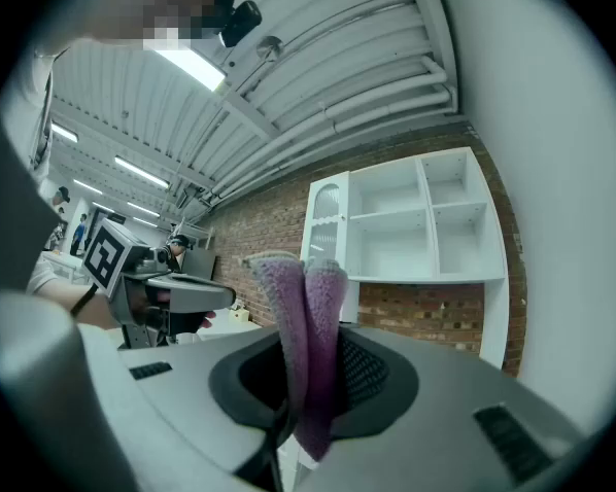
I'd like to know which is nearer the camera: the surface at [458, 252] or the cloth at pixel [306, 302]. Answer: cloth at pixel [306, 302]
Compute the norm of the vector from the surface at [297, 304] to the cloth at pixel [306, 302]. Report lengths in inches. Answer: 0.3
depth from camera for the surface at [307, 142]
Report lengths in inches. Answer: 54.1
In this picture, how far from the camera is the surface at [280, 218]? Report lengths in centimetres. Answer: 169.7
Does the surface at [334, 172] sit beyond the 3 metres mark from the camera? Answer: no
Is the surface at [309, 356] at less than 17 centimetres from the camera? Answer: yes
